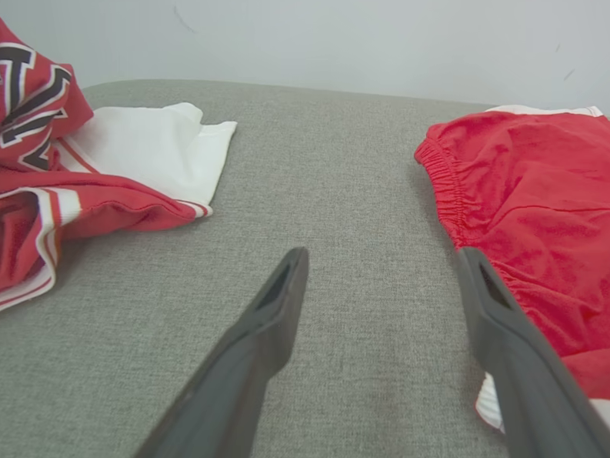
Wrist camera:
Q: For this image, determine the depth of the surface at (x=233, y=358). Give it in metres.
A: about 0.075 m
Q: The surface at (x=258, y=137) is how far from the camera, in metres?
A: about 0.316 m
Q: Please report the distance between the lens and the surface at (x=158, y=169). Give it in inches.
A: about 10.5 in
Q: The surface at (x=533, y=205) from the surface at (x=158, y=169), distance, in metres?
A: about 0.240 m
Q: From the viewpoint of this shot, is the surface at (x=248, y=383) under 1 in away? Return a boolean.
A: false
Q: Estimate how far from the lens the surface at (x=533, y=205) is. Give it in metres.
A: about 0.206 m
